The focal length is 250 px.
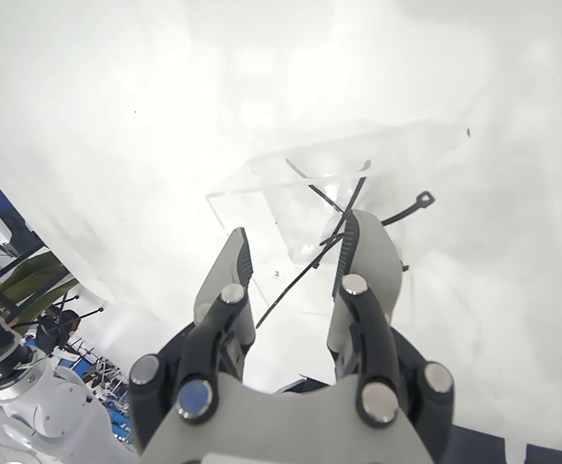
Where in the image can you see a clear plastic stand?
[250,196]

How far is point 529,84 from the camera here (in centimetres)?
8.1

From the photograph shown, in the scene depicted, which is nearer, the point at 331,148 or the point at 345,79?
the point at 345,79

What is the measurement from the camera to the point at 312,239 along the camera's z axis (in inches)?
6.52

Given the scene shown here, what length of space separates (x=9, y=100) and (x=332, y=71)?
11.89 inches

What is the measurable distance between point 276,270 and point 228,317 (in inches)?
4.76

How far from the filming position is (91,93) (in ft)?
0.537

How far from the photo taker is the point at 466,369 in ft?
0.610

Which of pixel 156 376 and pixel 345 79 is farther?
pixel 345 79

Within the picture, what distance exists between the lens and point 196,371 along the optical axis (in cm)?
6.4

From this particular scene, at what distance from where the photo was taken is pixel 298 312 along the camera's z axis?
227mm

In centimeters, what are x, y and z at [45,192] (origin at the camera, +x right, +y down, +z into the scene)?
(-29.5, -4.9, 29.2)

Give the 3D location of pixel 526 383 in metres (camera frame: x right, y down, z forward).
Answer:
(0.180, 0.110, 0.170)

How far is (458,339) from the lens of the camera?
17.0 centimetres

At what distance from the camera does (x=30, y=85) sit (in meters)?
0.183

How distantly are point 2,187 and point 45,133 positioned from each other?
0.252 metres

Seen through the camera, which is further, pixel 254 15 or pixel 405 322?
pixel 405 322

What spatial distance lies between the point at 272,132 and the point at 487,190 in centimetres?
10.2
